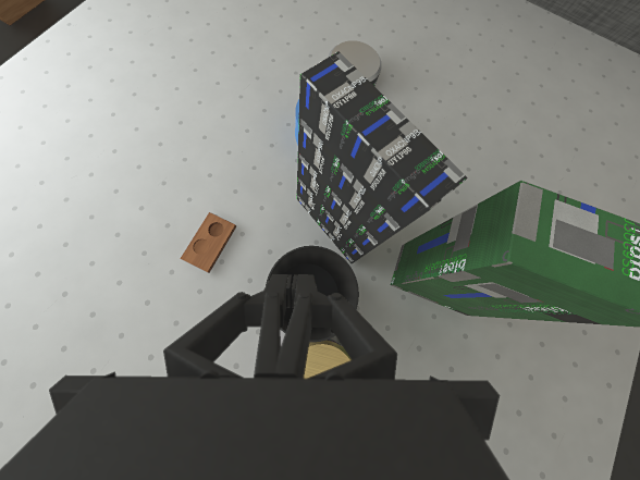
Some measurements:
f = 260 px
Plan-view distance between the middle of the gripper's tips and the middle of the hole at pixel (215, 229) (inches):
5.3 inches
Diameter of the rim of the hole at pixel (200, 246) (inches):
0.8 inches
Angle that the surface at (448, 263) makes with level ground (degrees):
90°
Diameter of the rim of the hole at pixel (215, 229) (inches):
0.8 inches
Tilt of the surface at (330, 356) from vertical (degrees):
90°
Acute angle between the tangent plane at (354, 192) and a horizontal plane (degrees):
90°
